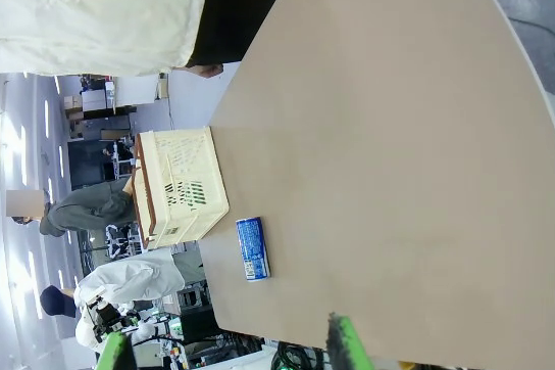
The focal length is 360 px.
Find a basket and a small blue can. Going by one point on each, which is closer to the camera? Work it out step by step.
Basket: pixel (181, 183), depth ≈ 92.4 cm
Small blue can: pixel (252, 248), depth ≈ 77.6 cm
Comparison: 77.6 < 92.4
Closer: small blue can
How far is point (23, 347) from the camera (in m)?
3.68
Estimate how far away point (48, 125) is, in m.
5.04
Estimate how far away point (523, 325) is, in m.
0.26
